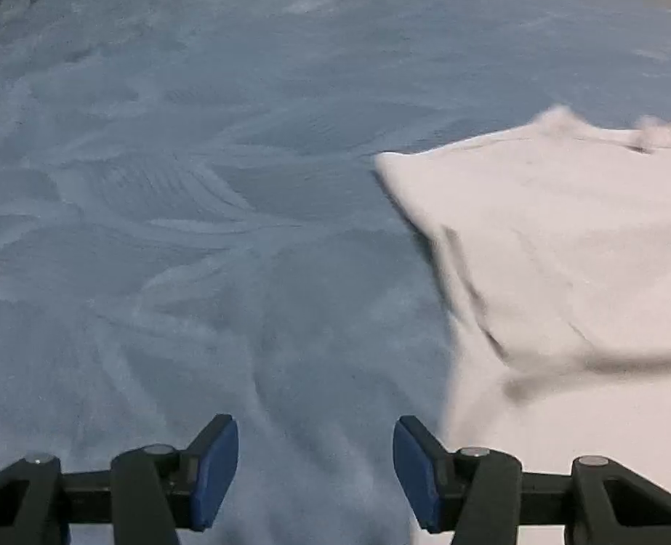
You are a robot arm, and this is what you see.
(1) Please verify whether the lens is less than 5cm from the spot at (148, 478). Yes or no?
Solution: no
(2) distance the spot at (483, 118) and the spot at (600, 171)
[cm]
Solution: ~11.1cm
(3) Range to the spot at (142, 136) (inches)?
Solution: ~17.0in
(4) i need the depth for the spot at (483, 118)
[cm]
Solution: ~44.3cm
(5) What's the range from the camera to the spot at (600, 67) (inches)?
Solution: ~22.0in
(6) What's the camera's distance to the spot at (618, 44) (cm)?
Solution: ~63.5cm
